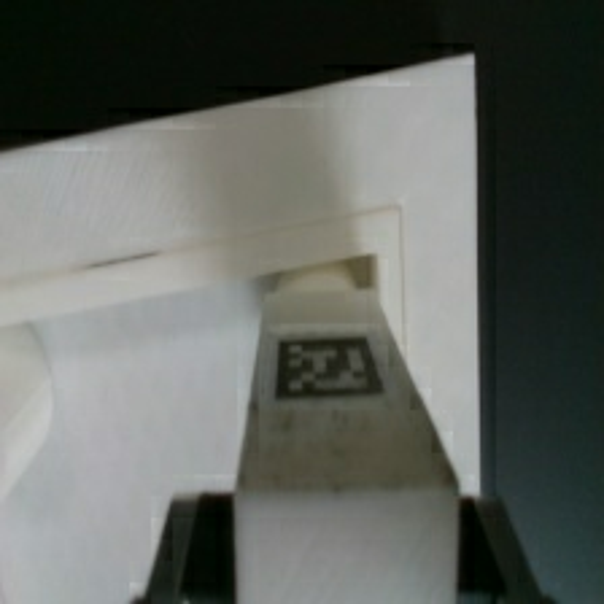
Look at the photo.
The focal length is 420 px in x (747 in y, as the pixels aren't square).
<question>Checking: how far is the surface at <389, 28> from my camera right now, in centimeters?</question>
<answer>13.7cm</answer>
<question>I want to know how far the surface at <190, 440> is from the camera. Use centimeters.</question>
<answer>15.8cm</answer>
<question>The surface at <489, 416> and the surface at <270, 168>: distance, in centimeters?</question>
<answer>9.6cm</answer>
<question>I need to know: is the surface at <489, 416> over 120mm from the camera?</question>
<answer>yes</answer>
